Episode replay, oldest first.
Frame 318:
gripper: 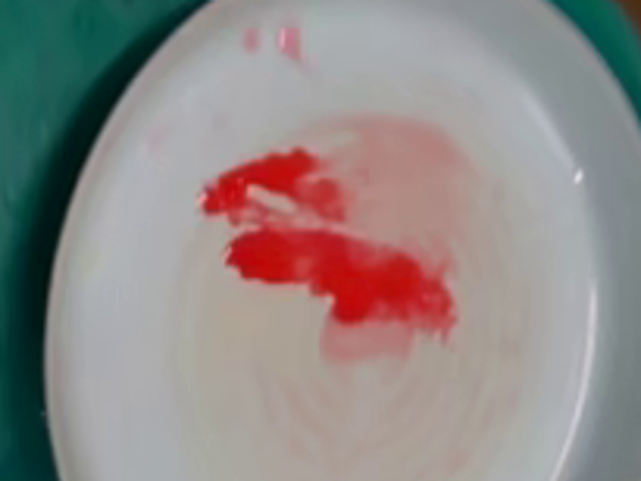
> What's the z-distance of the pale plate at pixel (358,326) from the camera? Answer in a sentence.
The scene depth at the pale plate at pixel (358,326) is 25.9cm.
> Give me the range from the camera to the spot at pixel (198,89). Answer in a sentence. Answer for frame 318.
The spot at pixel (198,89) appears at a camera distance of 22.9cm.
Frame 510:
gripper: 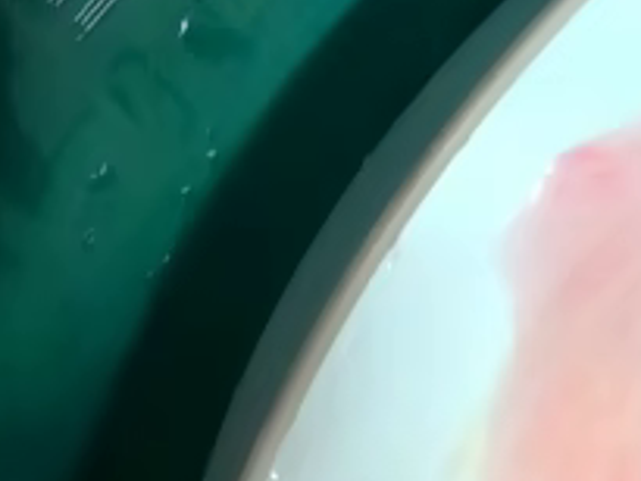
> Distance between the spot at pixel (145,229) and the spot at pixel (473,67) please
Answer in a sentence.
Going straight from the spot at pixel (145,229) to the spot at pixel (473,67) covers 3.2cm.
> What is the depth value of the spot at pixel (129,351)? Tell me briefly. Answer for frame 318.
The spot at pixel (129,351) sits 22.3cm from the camera.
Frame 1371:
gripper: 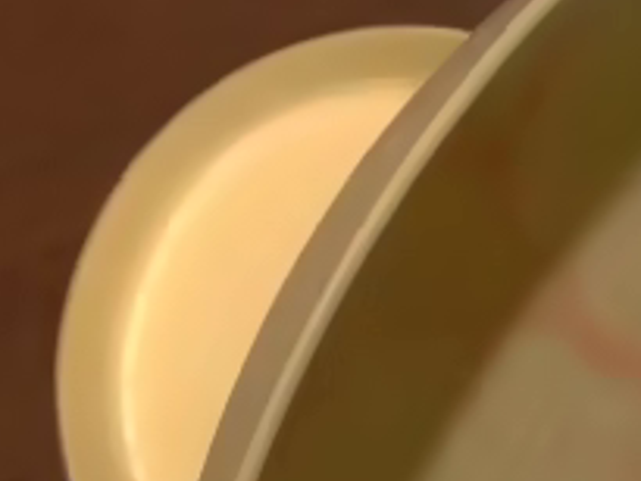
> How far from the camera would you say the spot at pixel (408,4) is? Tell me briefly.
The scene depth at the spot at pixel (408,4) is 35.4cm.
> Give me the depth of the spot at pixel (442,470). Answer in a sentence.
The camera sees the spot at pixel (442,470) at a depth of 10.6cm.
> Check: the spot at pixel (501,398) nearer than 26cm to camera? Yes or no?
yes
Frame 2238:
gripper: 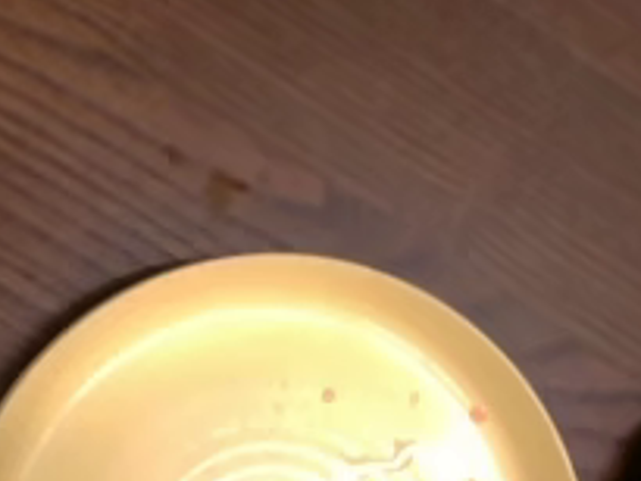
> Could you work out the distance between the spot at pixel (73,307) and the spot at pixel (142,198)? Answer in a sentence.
The direct distance between the spot at pixel (73,307) and the spot at pixel (142,198) works out to 4.1cm.
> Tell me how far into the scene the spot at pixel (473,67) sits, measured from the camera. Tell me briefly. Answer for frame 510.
The depth of the spot at pixel (473,67) is 9.3cm.
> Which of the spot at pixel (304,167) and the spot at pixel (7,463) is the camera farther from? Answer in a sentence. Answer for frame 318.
Ranking the spot at pixel (304,167) and the spot at pixel (7,463) by depth, the farther comes out as the spot at pixel (304,167).
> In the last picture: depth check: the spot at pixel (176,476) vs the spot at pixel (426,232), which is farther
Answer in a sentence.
Comparing how far the spot at pixel (176,476) and the spot at pixel (426,232) are from the camera, the farther is the spot at pixel (426,232).
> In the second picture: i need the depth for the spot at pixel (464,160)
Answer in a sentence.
The z-distance from the camera to the spot at pixel (464,160) is 9.2cm.
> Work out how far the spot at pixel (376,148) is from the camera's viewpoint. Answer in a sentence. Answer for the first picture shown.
Along the camera's viewing axis, the spot at pixel (376,148) is 26.3cm out.
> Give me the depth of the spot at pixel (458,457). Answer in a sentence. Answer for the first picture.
The spot at pixel (458,457) appears at a camera distance of 27.8cm.
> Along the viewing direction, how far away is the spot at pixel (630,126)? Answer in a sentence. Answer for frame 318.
From the lens, the spot at pixel (630,126) is about 28.8cm away.
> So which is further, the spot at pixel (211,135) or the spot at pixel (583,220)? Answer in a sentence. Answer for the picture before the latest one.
Comparing how far the spot at pixel (211,135) and the spot at pixel (583,220) are from the camera, the farther is the spot at pixel (211,135).
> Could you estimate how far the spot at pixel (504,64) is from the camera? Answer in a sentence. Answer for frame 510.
Along the camera's viewing axis, the spot at pixel (504,64) is 9.2cm out.
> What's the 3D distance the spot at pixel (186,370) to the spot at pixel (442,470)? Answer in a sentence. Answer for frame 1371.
Measured in 3D, the distance from the spot at pixel (186,370) to the spot at pixel (442,470) is 21.8cm.
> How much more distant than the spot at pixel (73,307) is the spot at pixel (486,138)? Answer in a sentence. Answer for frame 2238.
Measured from the camera, the spot at pixel (486,138) sits behind the spot at pixel (73,307) by 5.5cm.
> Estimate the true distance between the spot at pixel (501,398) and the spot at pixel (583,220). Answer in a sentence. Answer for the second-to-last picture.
A straight line from the spot at pixel (501,398) to the spot at pixel (583,220) would be 2.1cm long.
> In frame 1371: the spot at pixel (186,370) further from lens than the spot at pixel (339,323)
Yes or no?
yes
